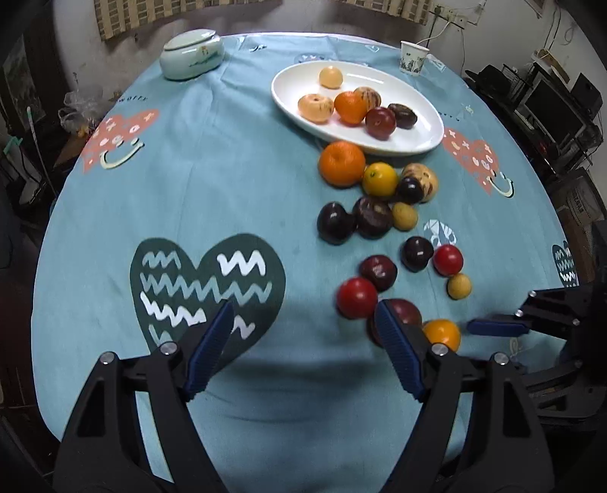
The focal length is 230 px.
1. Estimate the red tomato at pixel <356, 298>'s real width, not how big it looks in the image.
approximately 3.2cm
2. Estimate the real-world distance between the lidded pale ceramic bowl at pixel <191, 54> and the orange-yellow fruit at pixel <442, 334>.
approximately 52.9cm
